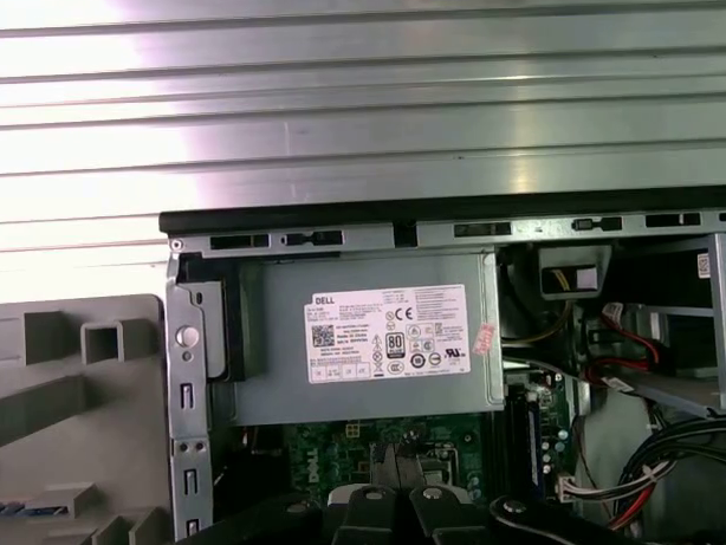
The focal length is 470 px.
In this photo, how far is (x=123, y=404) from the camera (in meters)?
0.37

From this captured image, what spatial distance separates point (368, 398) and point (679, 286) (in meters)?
0.18

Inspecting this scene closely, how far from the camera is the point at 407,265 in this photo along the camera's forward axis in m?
0.22

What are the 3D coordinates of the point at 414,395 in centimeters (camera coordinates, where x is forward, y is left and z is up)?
(22.3, -2.5, -5.9)

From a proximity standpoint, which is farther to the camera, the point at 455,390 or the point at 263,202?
the point at 263,202

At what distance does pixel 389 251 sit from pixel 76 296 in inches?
11.47

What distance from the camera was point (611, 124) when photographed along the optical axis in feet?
1.29

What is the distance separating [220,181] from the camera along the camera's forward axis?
384 mm

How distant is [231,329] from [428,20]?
32.0cm

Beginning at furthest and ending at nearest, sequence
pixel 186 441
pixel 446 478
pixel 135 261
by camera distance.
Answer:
pixel 135 261
pixel 446 478
pixel 186 441

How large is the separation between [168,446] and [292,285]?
0.23 metres

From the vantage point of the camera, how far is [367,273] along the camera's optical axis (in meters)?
0.22

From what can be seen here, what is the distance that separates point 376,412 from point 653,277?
189mm

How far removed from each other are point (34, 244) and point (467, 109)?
0.37 m

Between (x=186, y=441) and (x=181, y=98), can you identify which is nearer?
(x=186, y=441)

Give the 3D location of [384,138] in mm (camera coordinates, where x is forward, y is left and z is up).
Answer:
(390, -18, 111)

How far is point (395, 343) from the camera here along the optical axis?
0.733 feet

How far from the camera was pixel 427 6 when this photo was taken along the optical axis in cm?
39.3

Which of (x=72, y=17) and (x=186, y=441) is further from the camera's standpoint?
(x=72, y=17)

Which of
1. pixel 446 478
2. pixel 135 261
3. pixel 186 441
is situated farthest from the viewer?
pixel 135 261

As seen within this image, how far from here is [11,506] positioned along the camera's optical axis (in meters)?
0.35

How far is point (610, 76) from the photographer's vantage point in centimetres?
39.4

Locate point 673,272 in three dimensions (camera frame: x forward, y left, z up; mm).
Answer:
(261, -175, 0)
